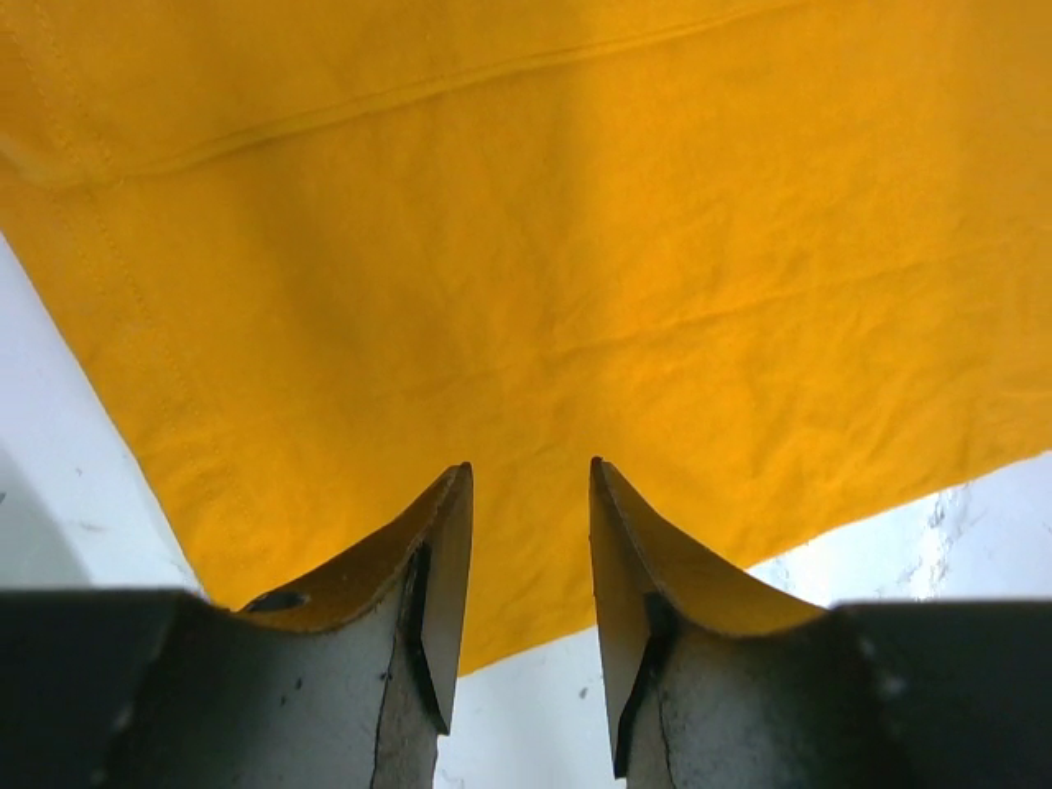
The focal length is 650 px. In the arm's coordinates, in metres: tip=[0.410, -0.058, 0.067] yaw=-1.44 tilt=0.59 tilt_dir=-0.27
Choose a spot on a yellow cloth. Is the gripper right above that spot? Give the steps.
Yellow cloth: pixel (349, 250)
Going straight down, the gripper lands at: (484, 399)
Gap right in the image ≈ -0.036 m
Gap up in the image ≈ 0.047 m
Image right, in the arm's axes = (cos(yaw), sin(yaw)) = (cos(-1.44), sin(-1.44)) = (0.130, -0.991)
Image up, in the arm's axes = (-sin(yaw), cos(yaw)) = (0.991, 0.130)
Move = gap right × image right + gap up × image up = -0.036 × (0.130, -0.991) + 0.047 × (0.991, 0.130) = (0.042, 0.042) m
New position = tip + move = (0.410, -0.058) + (0.042, 0.042) = (0.452, -0.016) m
Length of the move = √(0.042² + 0.042²) = 0.059 m
Lined up (within 0.02 m)? 0.059 ≥ 0.02, so no
